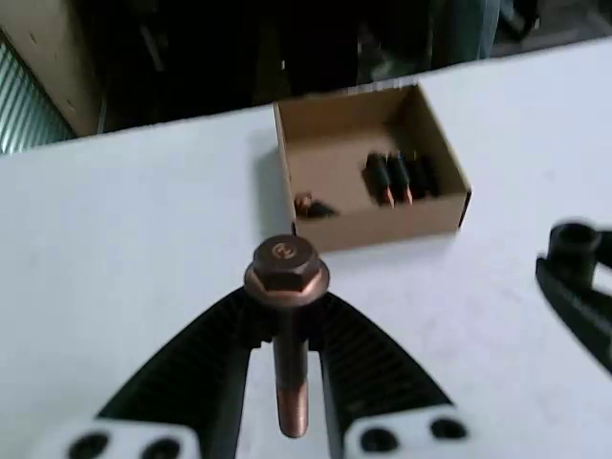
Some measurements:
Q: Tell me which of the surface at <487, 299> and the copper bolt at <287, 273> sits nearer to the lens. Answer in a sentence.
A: When the surface at <487, 299> and the copper bolt at <287, 273> are compared by distance to the camera, the closer is the copper bolt at <287, 273>.
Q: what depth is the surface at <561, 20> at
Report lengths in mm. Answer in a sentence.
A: The surface at <561, 20> has a depth from the camera of 1686 mm.
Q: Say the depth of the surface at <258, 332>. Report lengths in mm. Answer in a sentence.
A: Seen from the camera, the surface at <258, 332> lies at a depth of 112 mm.
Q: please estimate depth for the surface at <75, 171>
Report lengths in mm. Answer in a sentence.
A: The range from the camera to the surface at <75, 171> is 468 mm.
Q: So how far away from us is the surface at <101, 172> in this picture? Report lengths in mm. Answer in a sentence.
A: The estimated depth of the surface at <101, 172> from the camera is 466 mm.
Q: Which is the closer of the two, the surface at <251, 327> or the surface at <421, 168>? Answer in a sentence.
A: Of the surface at <251, 327> and the surface at <421, 168>, the lower depth value goes to the surface at <251, 327>.
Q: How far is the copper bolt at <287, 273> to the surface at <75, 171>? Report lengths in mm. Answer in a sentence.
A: From the copper bolt at <287, 273> to the surface at <75, 171> it is 440 mm.
